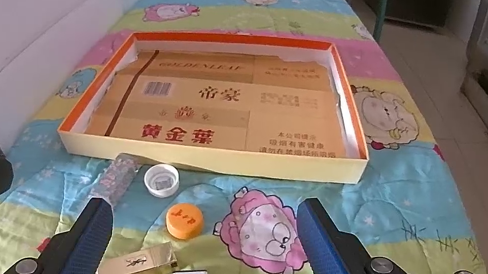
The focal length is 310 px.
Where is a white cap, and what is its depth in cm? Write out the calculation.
Location: (160, 179)
Edge pixels: (144, 180), (178, 180)
Span in pixels = 178 − 144 = 34 px
True span ≈ 3.2 cm
Depth = focal length × true span ÷ span in pixels = 310 × 3.2 ÷ 34 = 29.2 cm
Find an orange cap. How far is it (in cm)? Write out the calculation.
Location: (185, 220)
Edge pixels: (166, 221), (203, 221)
Span in pixels = 203 − 166 = 37 px
True span ≈ 2.9 cm
Depth = focal length × true span ÷ span in pixels = 310 × 2.9 ÷ 37 = 24.3 cm
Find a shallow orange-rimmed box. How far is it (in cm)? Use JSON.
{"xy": [200, 158], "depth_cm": 27.6}
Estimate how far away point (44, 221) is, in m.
0.247
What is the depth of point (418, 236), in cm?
21.5
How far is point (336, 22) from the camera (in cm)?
55.6
